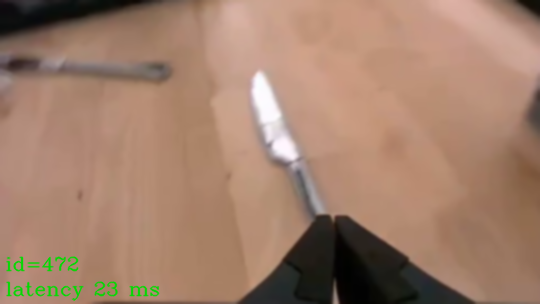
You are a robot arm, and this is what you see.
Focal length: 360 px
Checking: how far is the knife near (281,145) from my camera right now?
The photo places the knife near (281,145) at a depth of 0.256 m.
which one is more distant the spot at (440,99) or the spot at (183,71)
Between the spot at (440,99) and the spot at (183,71), the more distant from the lens is the spot at (183,71).
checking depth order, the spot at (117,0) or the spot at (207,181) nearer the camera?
Of the spot at (117,0) and the spot at (207,181), the camera is closer to the spot at (207,181).
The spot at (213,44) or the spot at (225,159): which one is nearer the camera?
When the spot at (213,44) and the spot at (225,159) are compared by distance to the camera, the closer is the spot at (225,159).
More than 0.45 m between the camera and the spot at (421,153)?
no
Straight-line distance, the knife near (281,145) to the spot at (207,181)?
From the knife near (281,145) to the spot at (207,181) it is 0.057 m.
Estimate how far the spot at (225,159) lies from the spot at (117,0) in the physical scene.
The spot at (117,0) and the spot at (225,159) sit about 0.309 m from each other.
